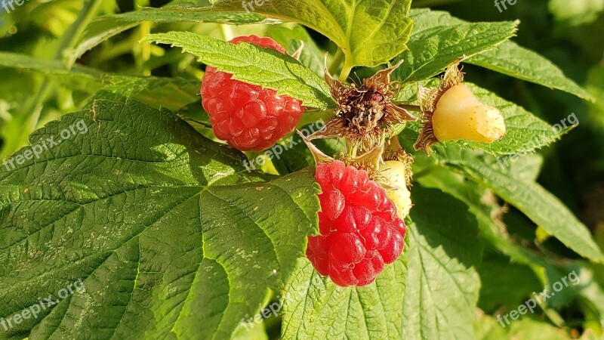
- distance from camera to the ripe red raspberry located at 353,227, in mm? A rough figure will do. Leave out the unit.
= 155
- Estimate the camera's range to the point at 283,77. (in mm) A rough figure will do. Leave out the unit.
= 164
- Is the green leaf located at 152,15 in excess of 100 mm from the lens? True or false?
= true
